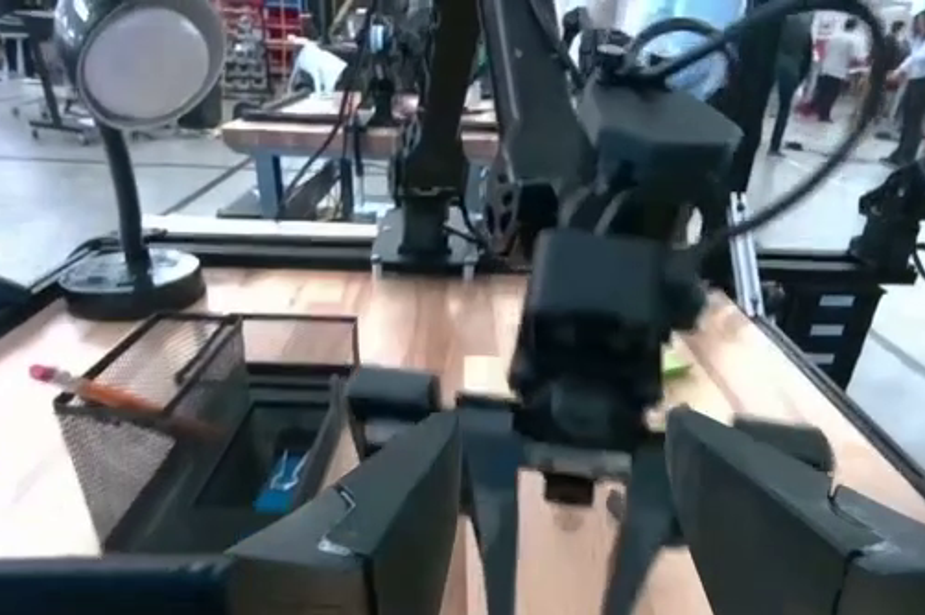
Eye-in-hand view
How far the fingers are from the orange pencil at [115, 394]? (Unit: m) 0.260 m from the fingertips.
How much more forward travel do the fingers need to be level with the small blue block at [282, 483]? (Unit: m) 0.226 m forward.
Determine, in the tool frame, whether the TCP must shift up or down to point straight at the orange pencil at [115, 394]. Move the gripper down.
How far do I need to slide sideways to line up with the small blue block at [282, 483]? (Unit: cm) Roughly 16.3 cm left.
